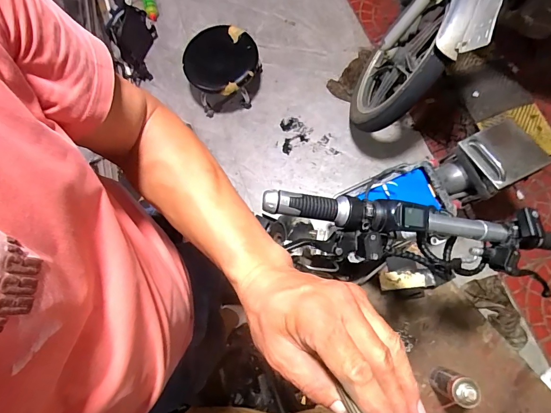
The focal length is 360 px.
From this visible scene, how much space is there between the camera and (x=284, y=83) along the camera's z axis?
5.400 ft

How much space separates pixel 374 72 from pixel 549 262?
1017 mm

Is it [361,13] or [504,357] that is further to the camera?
[361,13]

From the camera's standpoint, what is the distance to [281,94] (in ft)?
5.367

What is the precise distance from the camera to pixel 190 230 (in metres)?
0.360

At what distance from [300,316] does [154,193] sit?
209 mm

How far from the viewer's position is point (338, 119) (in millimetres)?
1573

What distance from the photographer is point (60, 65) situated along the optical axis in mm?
261

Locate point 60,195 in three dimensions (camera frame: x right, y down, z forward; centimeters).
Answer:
(-15.1, -0.8, 25.0)

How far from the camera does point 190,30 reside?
1.808m

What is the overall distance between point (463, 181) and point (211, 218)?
115.4 cm

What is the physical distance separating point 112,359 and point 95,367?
0.57 inches

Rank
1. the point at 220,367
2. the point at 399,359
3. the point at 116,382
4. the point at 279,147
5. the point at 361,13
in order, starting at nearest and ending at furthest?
the point at 399,359, the point at 116,382, the point at 220,367, the point at 279,147, the point at 361,13

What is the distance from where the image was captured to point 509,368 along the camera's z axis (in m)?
0.957

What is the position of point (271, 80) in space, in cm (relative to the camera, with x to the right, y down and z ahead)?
(-2.0, -58.7, 165.8)

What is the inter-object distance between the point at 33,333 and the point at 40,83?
6.80 inches

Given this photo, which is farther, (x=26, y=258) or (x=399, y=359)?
(x=399, y=359)

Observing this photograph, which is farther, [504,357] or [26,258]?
[504,357]

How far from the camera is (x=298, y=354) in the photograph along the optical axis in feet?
0.873

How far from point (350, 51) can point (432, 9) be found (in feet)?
1.228

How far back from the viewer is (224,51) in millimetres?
1521

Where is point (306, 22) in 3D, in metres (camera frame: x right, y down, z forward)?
(0.147, -0.879, 1.707)

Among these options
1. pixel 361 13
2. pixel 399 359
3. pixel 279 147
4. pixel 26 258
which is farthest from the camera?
pixel 361 13
